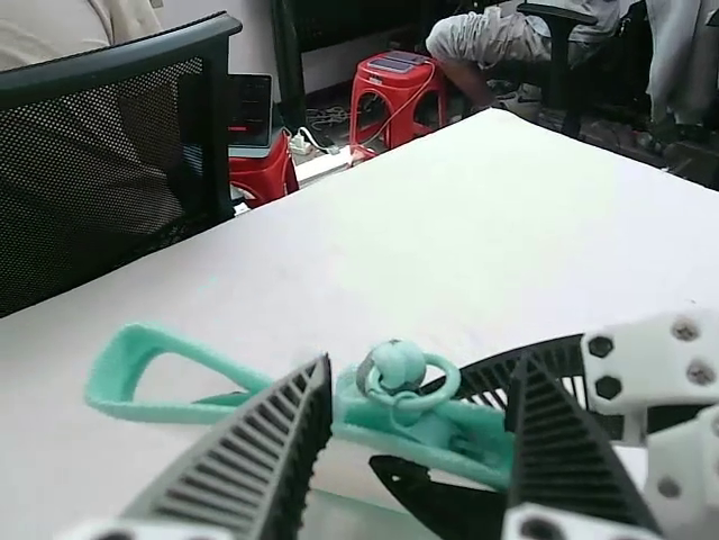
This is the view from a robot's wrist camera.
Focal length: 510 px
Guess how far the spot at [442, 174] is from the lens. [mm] about 570 millimetres
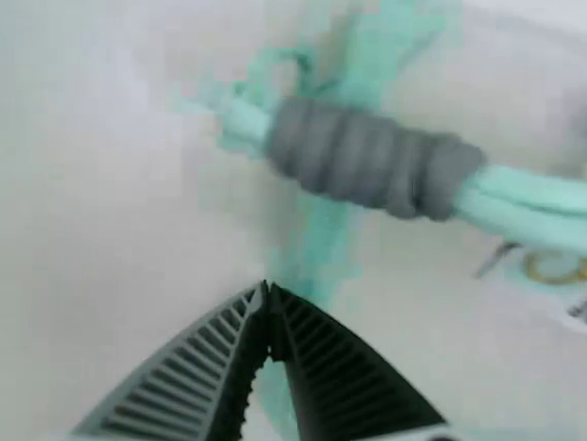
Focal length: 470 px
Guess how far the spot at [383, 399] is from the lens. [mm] about 86 millimetres
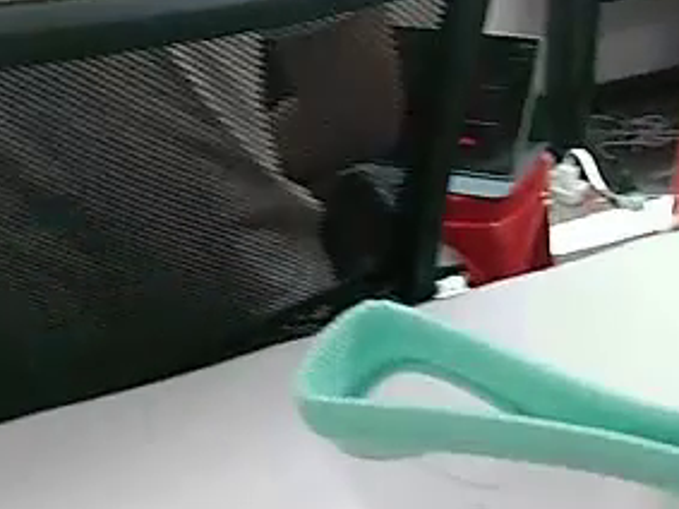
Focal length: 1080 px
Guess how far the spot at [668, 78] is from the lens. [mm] about 2727 millimetres
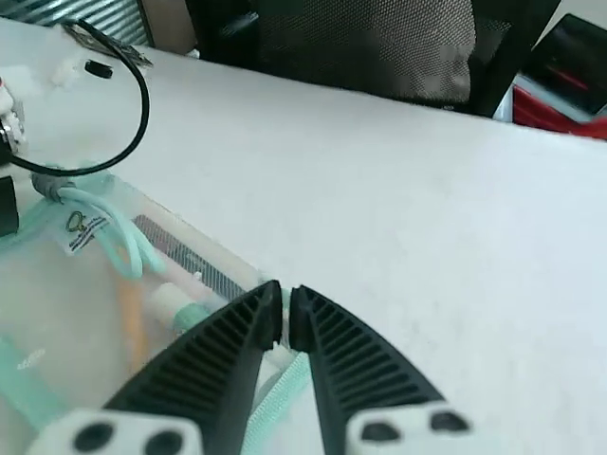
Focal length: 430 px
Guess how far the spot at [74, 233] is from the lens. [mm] about 268 millimetres
